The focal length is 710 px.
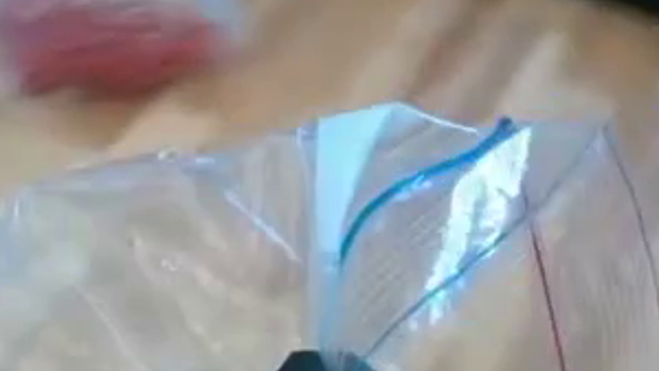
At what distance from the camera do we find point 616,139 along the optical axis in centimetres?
41.4

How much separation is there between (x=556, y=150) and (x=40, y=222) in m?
0.27

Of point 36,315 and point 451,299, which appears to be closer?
point 36,315

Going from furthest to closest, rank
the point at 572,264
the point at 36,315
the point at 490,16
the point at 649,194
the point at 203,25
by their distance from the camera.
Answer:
the point at 490,16, the point at 203,25, the point at 649,194, the point at 572,264, the point at 36,315

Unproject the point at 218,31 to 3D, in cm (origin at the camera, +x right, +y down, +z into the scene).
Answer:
(-6.7, -9.0, 42.8)

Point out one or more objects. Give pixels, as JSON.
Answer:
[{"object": "empty clear bag", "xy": [187, 336]}]

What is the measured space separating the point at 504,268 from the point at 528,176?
2.46 inches

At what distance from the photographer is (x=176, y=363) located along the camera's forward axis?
0.29 m

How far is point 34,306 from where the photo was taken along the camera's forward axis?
301 millimetres

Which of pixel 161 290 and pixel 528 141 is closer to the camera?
pixel 161 290

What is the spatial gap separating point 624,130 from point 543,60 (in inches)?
2.54

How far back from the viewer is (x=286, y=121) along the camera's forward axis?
0.40 metres

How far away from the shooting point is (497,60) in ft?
1.46

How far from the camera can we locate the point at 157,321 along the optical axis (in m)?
0.30

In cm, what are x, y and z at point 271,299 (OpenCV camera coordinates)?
(-2.7, 5.2, 31.8)

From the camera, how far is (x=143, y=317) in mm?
304

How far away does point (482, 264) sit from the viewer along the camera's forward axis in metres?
0.35

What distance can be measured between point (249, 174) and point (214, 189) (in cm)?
2.1
